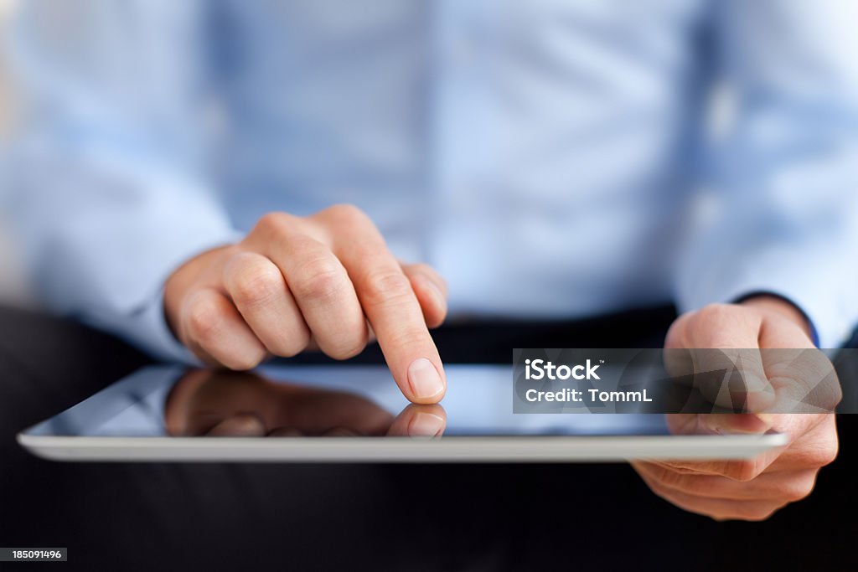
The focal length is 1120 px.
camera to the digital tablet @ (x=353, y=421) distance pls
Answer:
35.9 centimetres
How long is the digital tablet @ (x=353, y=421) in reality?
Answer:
24.0 centimetres
